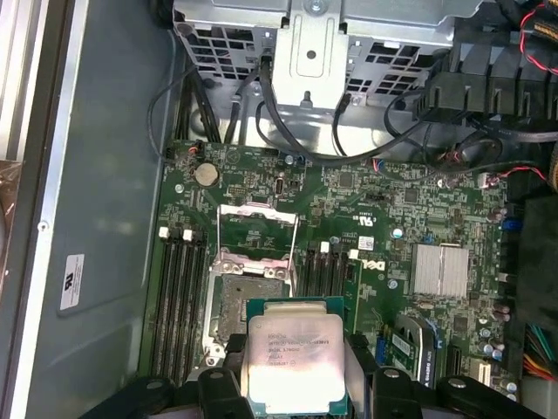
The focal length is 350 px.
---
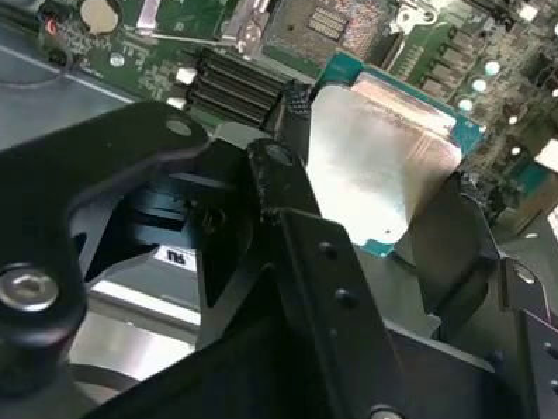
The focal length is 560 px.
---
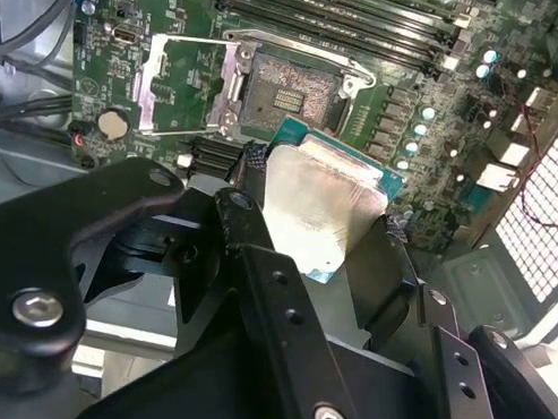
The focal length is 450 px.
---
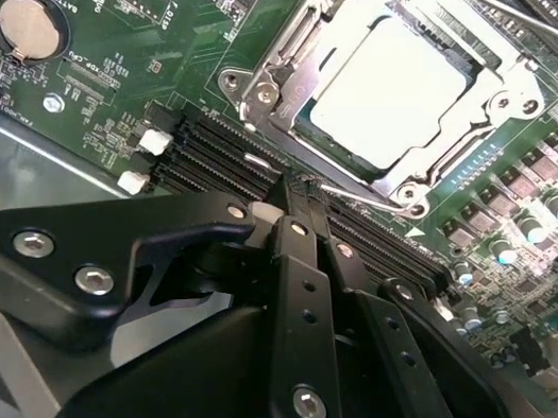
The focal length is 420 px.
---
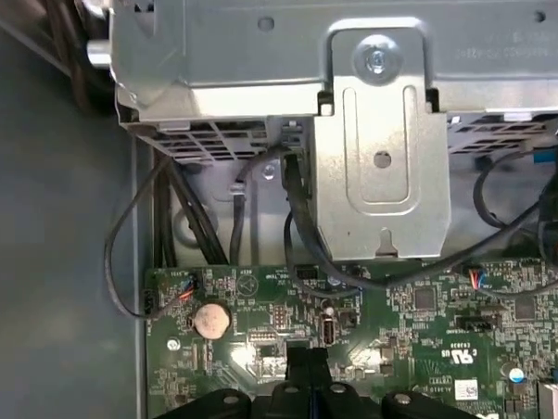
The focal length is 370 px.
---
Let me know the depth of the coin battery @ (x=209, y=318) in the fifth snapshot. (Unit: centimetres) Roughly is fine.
21 cm
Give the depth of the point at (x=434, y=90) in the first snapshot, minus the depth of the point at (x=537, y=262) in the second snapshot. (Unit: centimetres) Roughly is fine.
-6 cm
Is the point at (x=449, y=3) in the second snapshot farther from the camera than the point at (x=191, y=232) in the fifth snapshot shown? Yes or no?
yes
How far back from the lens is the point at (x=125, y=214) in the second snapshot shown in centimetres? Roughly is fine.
11 cm
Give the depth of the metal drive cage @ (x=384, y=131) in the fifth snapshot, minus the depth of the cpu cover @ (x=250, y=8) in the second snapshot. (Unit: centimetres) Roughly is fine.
-16 cm
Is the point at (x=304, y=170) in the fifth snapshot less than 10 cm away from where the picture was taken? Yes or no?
no
